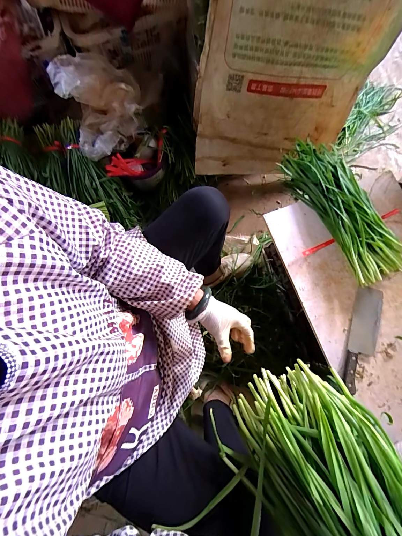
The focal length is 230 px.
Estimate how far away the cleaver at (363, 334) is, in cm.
53.5
